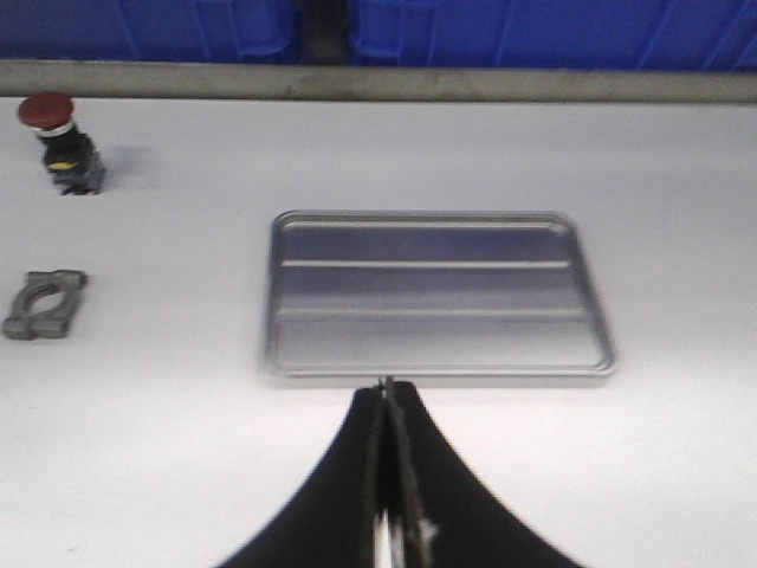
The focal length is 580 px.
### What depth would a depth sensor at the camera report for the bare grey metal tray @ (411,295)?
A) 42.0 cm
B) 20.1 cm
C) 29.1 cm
A) 42.0 cm

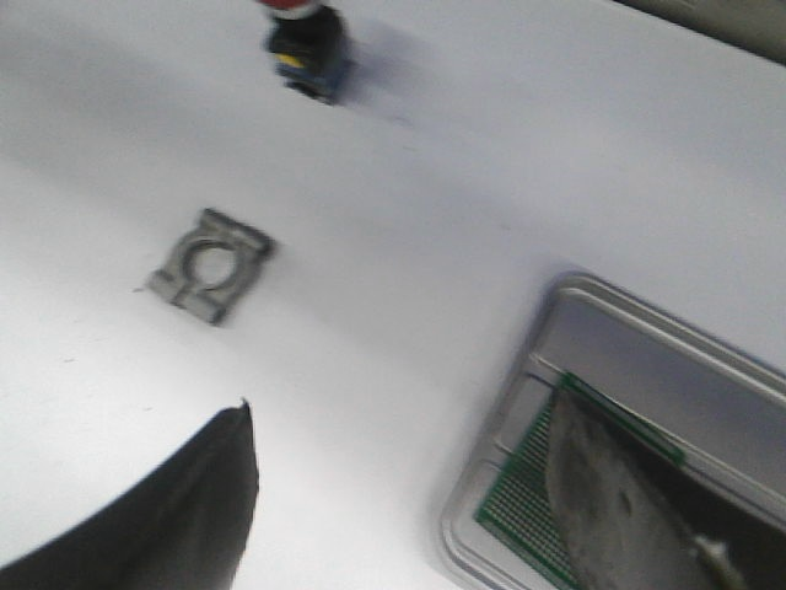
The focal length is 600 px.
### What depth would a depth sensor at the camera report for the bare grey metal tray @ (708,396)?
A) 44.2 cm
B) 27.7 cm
B) 27.7 cm

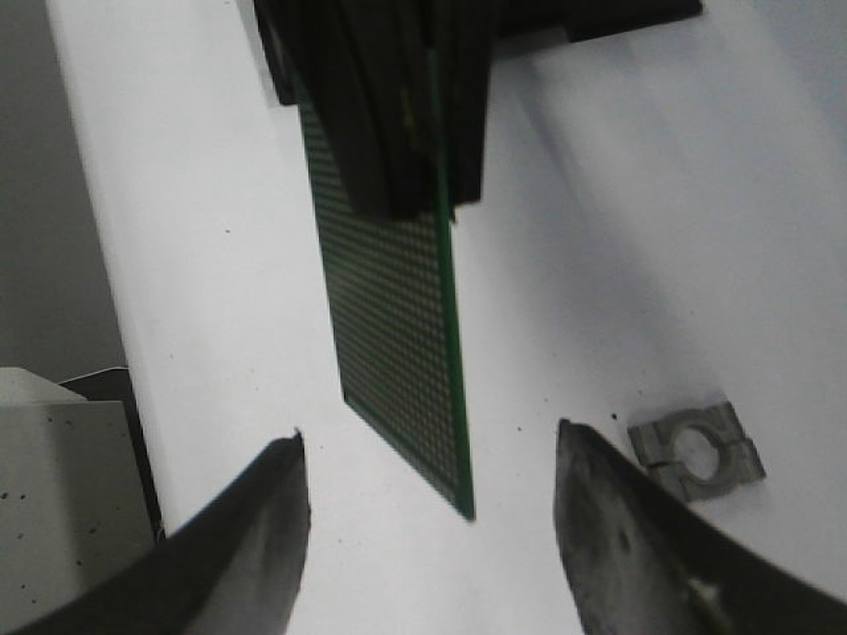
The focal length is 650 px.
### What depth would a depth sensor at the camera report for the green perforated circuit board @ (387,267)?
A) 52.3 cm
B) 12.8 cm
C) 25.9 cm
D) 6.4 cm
B) 12.8 cm

